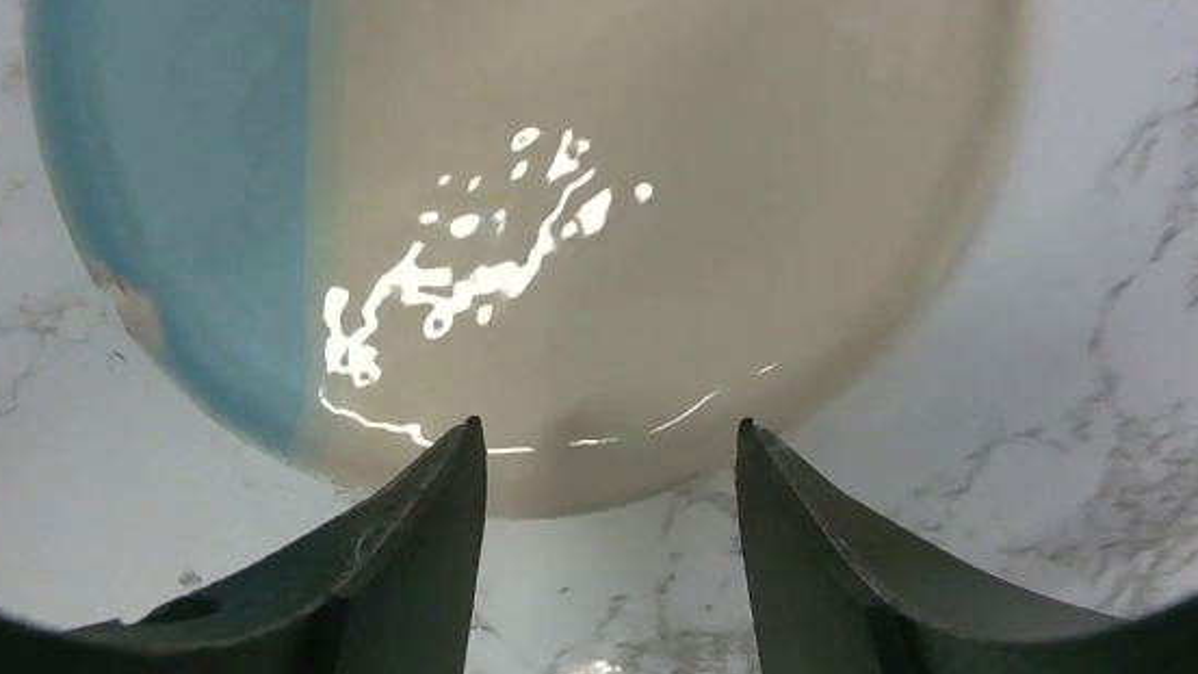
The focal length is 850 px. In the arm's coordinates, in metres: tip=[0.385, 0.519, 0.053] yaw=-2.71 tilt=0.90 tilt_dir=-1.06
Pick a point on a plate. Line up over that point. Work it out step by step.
Plate: at (579, 126)
Spot straight below the gripper: (628, 429)
Offset right in the picture ≈ -0.010 m
Offset up in the picture ≈ 0.066 m
Picture right, in the arm's axes = (cos(yaw), sin(yaw)) = (cos(-2.71), sin(-2.71)) = (-0.908, -0.418)
Picture up, in the arm's axes = (-sin(yaw), cos(yaw)) = (0.418, -0.908)
Move = offset right × picture right + offset up × picture up = -0.010 × (-0.908, -0.418) + 0.066 × (0.418, -0.908) = (0.037, -0.056) m
New position = tip + move = (0.385, 0.519) + (0.037, -0.056) = (0.422, 0.463) m
Length of the move = √(0.037² + (-0.056)²) = 0.067 m
Lined up already (within 0.02 m)? 0.067 ≥ 0.02, so no
